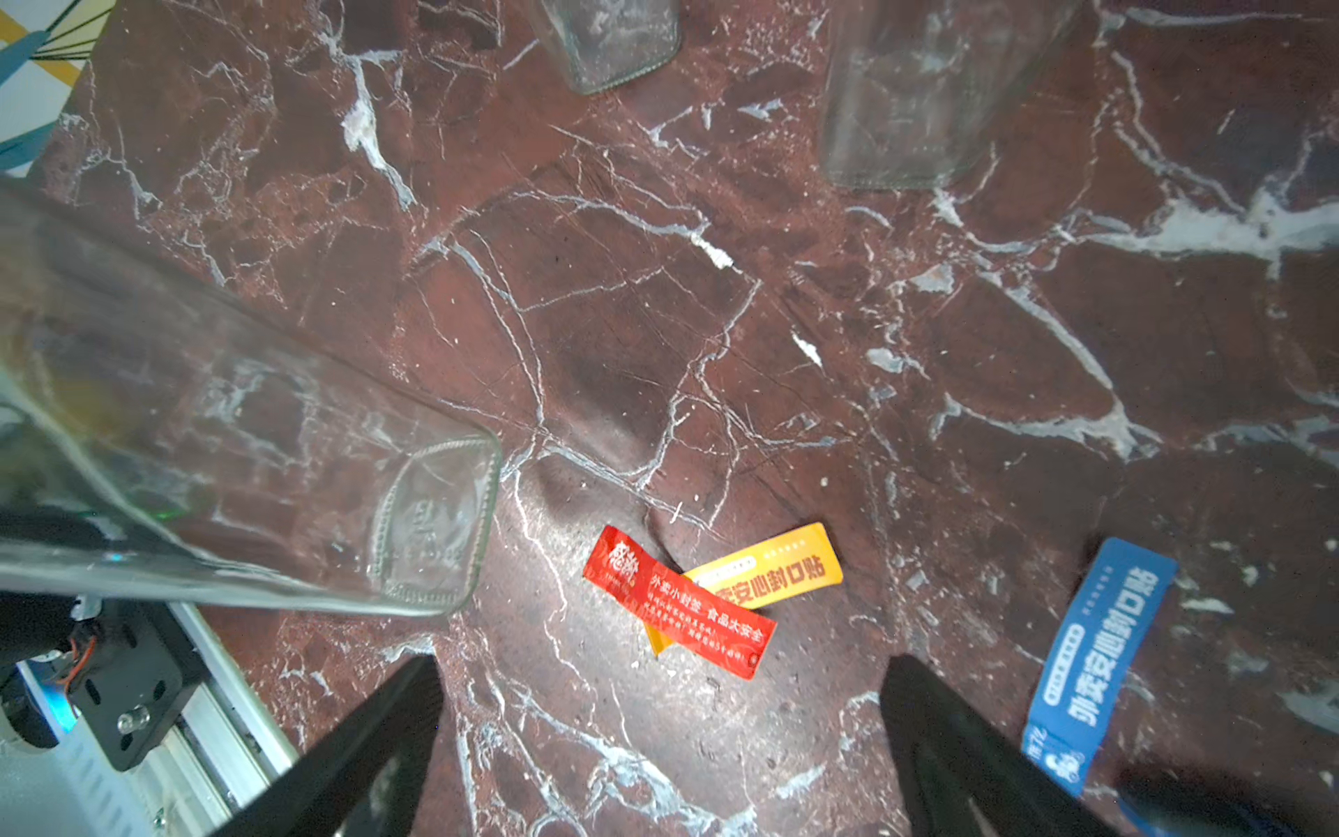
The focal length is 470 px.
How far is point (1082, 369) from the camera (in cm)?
15.9
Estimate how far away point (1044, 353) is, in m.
0.162
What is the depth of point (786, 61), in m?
0.189
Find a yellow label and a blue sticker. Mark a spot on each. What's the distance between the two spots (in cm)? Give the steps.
Yellow label: at (788, 565), depth ≈ 17.9 cm
Blue sticker: at (1118, 600), depth ≈ 15.2 cm
Difference across the image ≈ 9.9 cm
Depth difference = 17.9 − 15.2 = 2.7 cm
Total distance = √(difference across the image² + depth difference²) = √(9.9² + 2.7²) = 10.3 cm
